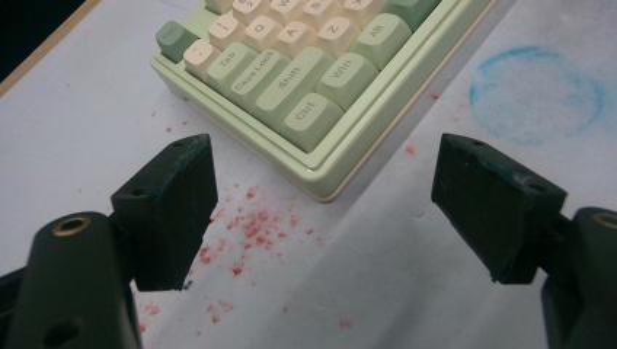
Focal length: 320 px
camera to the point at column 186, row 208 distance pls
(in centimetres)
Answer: ~8.7 cm
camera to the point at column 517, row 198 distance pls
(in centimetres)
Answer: ~7.7 cm
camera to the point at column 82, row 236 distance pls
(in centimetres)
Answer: ~6.6 cm
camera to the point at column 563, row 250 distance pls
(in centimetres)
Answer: ~7.1 cm
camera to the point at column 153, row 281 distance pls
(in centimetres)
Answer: ~7.9 cm
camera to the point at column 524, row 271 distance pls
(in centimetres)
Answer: ~8.1 cm
